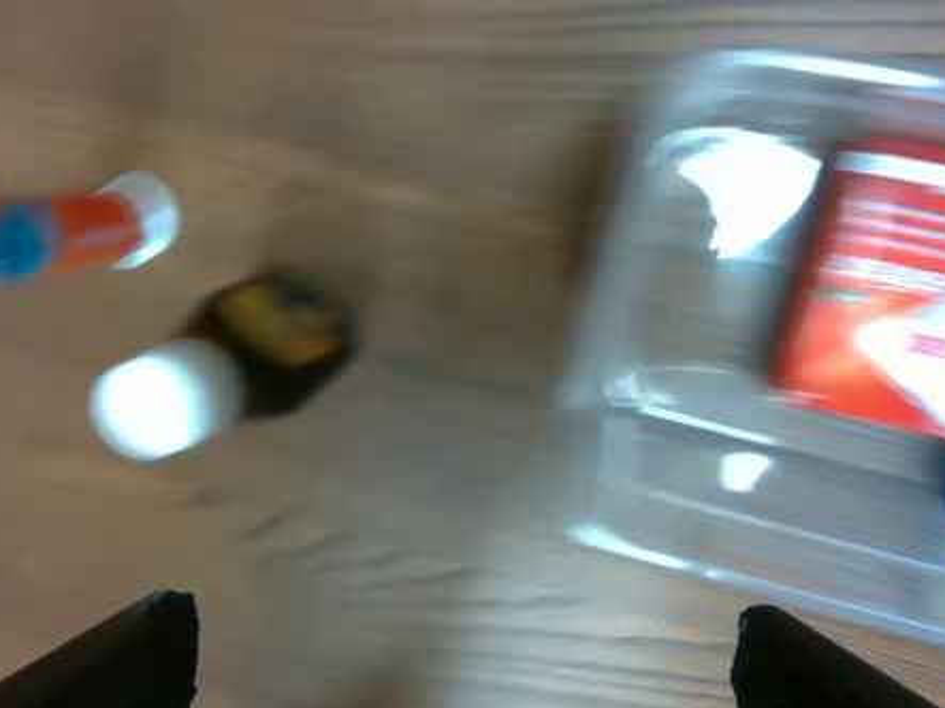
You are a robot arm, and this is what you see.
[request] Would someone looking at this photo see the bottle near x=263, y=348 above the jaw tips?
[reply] Yes.
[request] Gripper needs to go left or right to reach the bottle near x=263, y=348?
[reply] Left.
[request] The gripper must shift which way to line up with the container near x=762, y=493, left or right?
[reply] Right.
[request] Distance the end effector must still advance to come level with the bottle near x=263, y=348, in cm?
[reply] Roughly 14.1 cm.
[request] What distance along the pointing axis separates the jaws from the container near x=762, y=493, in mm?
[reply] Roughly 162 mm.
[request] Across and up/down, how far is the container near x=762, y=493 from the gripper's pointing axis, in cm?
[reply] Right: 12.2 cm and down: 9.1 cm.
